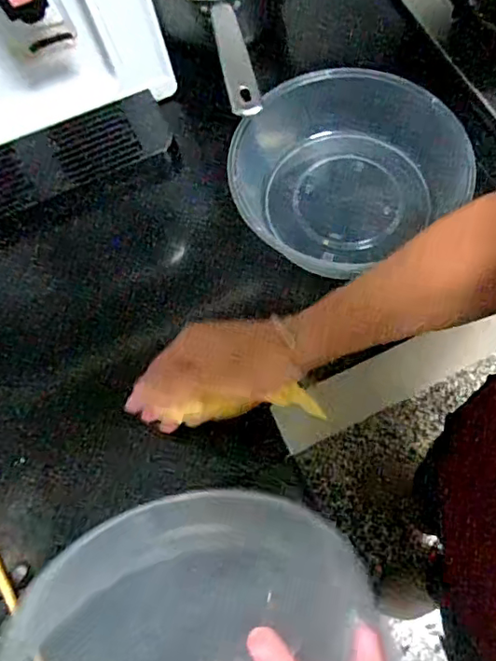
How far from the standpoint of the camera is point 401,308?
378mm

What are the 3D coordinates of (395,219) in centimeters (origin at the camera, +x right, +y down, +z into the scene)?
(15.8, -11.8, 55.1)

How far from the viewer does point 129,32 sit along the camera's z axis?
0.548 metres

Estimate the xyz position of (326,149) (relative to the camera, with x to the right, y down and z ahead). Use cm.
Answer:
(9.1, -20.4, 58.9)

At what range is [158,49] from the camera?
0.578 m

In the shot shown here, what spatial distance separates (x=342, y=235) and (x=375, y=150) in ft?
0.379

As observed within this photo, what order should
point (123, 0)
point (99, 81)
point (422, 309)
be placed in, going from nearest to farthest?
1. point (422, 309)
2. point (123, 0)
3. point (99, 81)

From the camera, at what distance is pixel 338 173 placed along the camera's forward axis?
0.578 m

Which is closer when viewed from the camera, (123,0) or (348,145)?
(123,0)

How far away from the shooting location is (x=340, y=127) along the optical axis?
58.0 centimetres

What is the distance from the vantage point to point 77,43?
54.4cm

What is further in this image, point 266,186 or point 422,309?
point 266,186

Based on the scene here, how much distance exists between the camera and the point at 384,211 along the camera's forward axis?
55.7 centimetres

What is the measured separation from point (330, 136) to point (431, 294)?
0.295 meters

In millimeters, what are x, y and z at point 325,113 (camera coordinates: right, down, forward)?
(87, -237, 569)

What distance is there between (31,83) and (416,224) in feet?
1.366

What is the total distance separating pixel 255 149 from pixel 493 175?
0.885ft

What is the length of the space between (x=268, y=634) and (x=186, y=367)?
180 mm

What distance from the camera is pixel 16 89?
56.6cm

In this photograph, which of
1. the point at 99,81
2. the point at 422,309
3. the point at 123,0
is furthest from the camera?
the point at 99,81

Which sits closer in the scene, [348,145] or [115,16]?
[115,16]

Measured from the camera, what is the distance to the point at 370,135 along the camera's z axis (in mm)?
576

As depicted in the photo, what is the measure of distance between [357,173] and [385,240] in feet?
0.288
